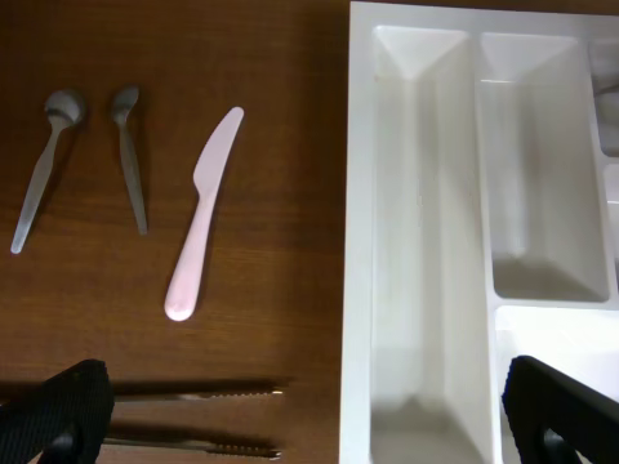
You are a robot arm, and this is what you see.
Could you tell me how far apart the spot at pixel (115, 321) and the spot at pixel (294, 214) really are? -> 6.0 inches
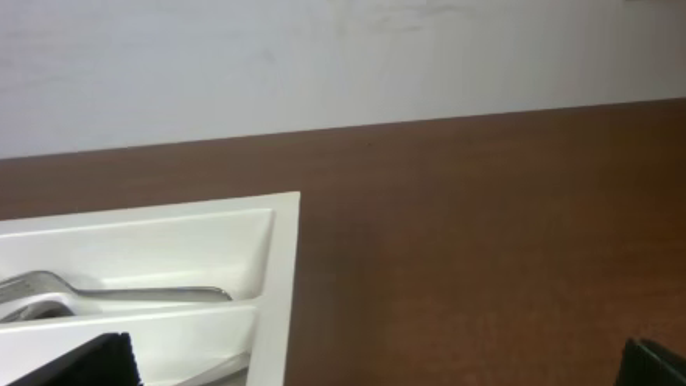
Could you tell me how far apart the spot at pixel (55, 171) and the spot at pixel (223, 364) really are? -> 16.3 inches
